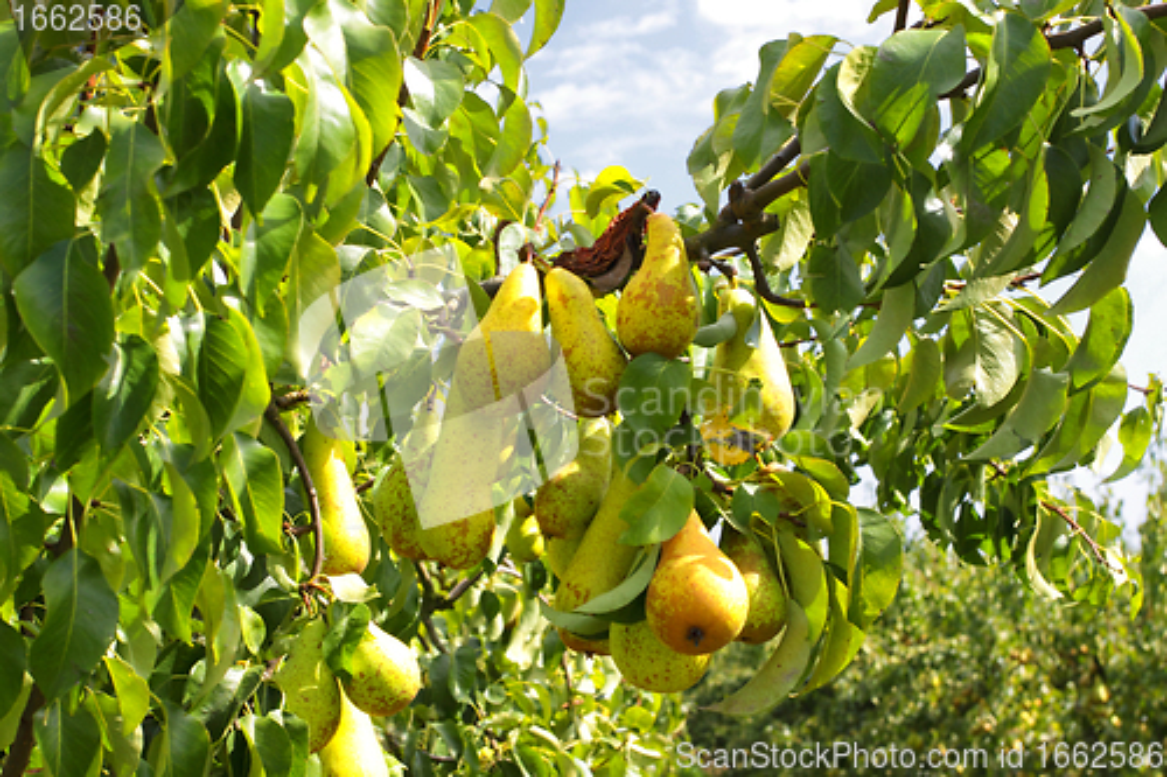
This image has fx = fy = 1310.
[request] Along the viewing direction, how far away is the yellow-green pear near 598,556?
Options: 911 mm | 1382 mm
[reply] 911 mm
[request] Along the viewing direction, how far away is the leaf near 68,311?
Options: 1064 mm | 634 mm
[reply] 634 mm
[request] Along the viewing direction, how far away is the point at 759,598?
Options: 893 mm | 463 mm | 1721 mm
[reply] 893 mm
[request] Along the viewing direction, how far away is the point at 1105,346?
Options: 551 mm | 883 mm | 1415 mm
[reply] 883 mm
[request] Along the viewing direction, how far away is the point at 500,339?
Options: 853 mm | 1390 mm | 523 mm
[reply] 853 mm
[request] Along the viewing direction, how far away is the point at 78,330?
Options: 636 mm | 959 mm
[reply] 636 mm
